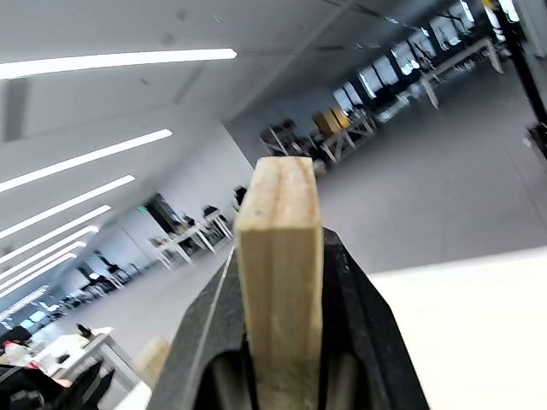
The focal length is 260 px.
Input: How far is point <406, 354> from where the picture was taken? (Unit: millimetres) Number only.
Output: 56
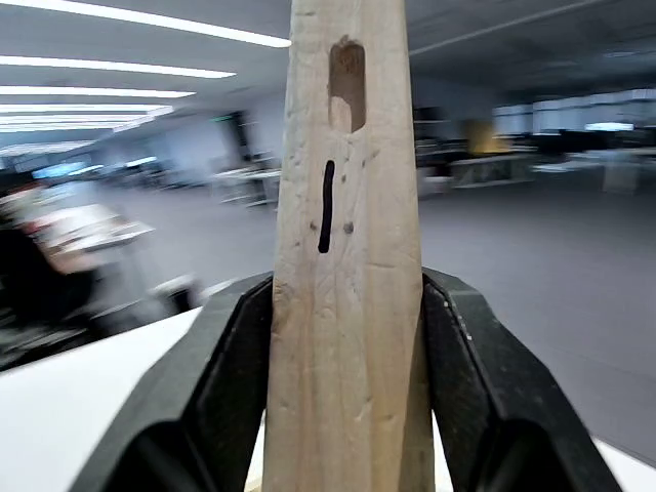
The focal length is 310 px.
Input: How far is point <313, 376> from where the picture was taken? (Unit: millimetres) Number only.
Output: 77
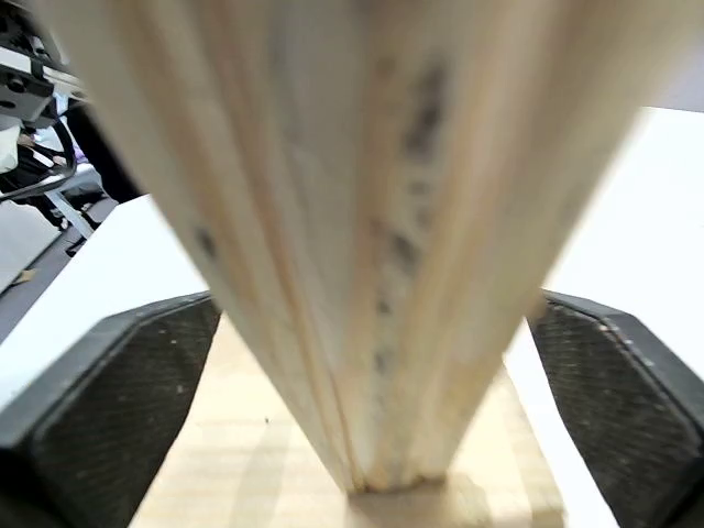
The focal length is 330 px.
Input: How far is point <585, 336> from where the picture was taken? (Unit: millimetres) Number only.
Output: 68
